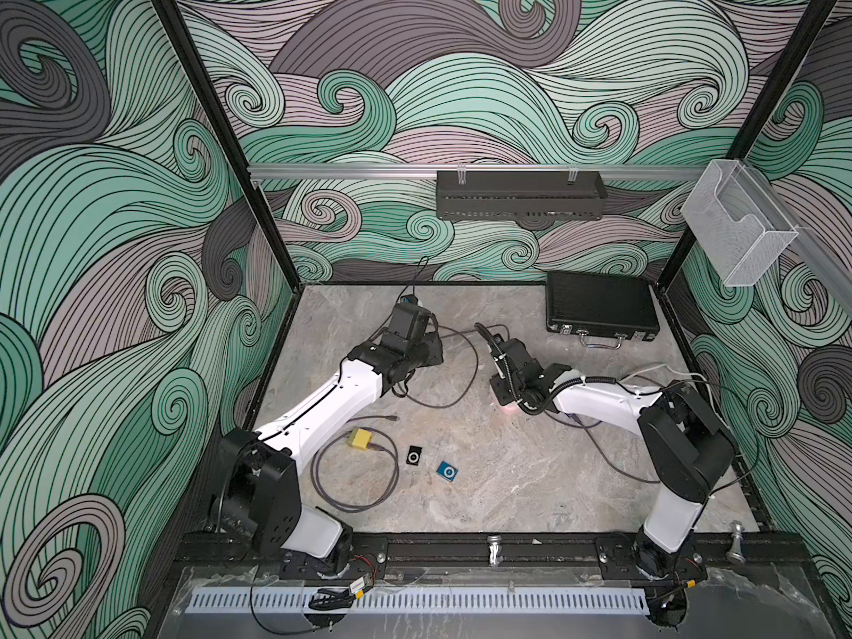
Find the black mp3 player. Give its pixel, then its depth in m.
(414, 453), 0.875 m
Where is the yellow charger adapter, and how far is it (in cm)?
(361, 437), 89.1 cm
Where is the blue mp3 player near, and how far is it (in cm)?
(448, 470), 85.2 cm
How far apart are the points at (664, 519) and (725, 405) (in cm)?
55.1
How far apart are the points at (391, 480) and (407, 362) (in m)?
0.361
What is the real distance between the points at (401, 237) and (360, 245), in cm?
12.8
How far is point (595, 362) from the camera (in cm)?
105.2
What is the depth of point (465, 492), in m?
0.834
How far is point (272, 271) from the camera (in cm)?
115.0
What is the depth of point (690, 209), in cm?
99.9
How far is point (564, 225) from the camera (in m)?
1.125
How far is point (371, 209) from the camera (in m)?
1.074
